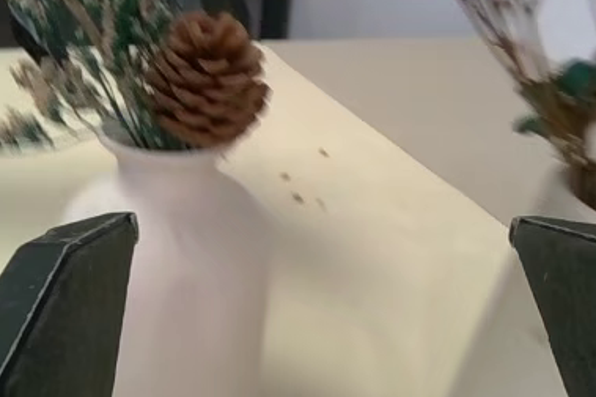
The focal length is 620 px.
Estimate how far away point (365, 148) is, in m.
0.58
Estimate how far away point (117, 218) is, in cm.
9.8
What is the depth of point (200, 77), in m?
0.19
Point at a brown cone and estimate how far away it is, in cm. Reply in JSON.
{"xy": [203, 77], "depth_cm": 18.7}
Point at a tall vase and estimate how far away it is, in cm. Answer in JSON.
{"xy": [203, 251], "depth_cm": 20.5}
